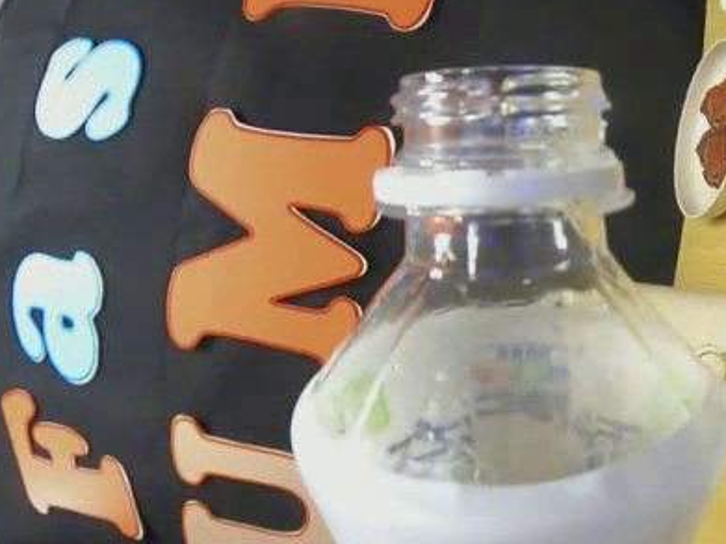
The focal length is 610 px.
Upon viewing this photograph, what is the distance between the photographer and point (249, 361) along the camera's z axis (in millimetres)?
817

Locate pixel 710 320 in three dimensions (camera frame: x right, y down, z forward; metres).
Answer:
(0.247, 0.038, 0.385)

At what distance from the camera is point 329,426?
7.7 cm

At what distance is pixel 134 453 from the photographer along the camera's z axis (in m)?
0.884

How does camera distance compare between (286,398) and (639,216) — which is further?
(286,398)

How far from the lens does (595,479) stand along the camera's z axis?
0.061m

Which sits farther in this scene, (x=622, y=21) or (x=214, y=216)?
(x=214, y=216)

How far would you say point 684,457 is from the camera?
63 millimetres

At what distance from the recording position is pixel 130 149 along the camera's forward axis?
0.871m

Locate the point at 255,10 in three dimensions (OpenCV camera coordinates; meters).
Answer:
(-0.182, -0.437, 0.818)

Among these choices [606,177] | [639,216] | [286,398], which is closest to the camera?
[606,177]

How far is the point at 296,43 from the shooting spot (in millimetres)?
797

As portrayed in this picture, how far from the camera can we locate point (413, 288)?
0.265 feet

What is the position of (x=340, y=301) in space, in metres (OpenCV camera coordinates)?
(-0.029, 0.042, 0.772)

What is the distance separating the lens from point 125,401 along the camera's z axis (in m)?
0.882

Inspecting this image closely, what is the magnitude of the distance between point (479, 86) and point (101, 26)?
1065mm

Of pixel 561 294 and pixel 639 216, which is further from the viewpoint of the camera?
pixel 639 216

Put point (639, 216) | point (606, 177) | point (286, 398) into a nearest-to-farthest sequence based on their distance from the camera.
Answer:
1. point (606, 177)
2. point (639, 216)
3. point (286, 398)

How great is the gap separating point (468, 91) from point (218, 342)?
0.800 metres

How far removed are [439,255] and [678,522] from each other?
5.1cm

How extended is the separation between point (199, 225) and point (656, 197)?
0.603 m

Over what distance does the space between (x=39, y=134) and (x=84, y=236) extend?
247 millimetres
